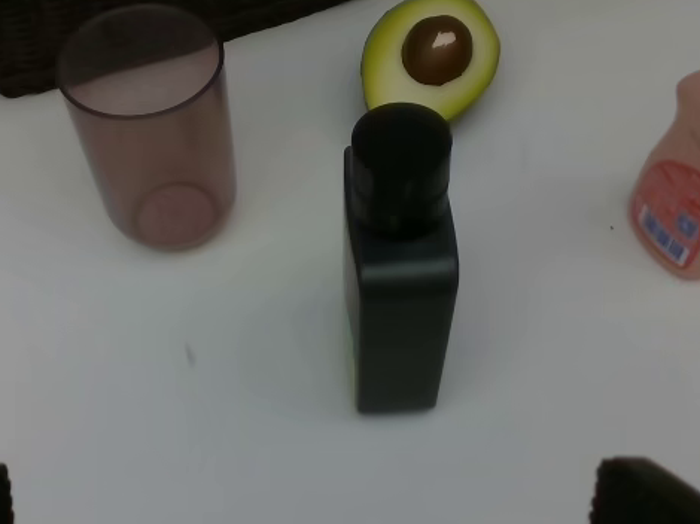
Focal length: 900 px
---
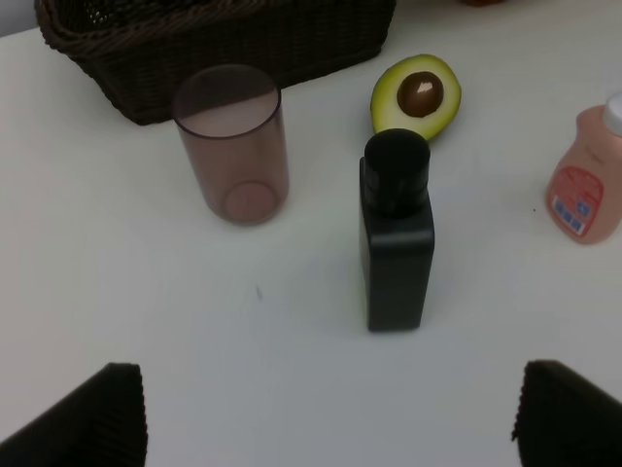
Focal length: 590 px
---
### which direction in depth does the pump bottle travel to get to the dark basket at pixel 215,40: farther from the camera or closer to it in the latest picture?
Farther.

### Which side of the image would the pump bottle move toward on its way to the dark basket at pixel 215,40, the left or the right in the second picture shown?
Left.

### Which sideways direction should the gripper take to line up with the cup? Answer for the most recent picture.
Left.

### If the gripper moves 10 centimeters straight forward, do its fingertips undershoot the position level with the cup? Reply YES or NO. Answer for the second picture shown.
YES.

